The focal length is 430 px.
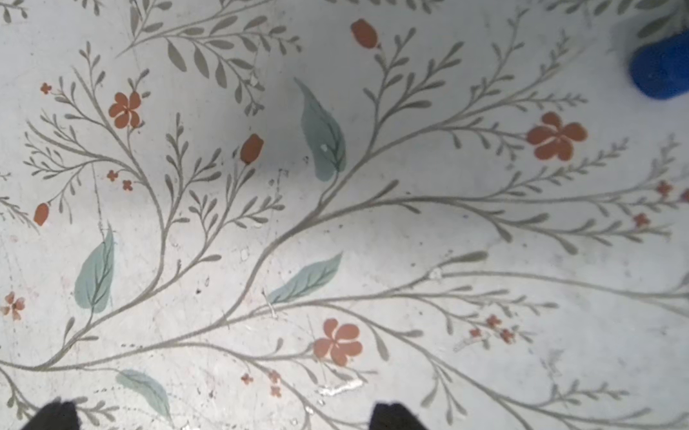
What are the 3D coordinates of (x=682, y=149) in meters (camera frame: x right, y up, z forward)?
(0.095, 0.019, 0.158)

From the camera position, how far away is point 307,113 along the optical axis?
0.149 m

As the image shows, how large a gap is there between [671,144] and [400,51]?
0.269ft

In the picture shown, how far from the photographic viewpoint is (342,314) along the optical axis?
6.27 inches

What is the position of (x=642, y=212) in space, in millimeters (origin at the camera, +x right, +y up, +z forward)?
(86, 2, 160)

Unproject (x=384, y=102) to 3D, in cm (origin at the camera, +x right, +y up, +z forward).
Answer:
(1.2, 3.5, 15.0)

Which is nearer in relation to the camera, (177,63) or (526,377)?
(177,63)

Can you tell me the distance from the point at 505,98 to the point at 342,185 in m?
0.056

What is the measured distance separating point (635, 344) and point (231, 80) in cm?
15.0

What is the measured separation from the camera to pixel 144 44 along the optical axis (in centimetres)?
14.1

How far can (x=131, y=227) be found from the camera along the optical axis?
15.0 cm

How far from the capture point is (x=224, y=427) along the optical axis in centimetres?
16.2

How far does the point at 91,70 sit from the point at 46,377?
0.116 meters

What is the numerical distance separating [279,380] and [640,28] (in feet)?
0.503

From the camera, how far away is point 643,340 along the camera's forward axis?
0.544 feet

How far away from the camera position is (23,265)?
148 millimetres

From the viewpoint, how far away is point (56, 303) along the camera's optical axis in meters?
0.151

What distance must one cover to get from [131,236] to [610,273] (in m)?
0.158

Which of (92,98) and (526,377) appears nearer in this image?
(92,98)

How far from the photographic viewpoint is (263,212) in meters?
0.152
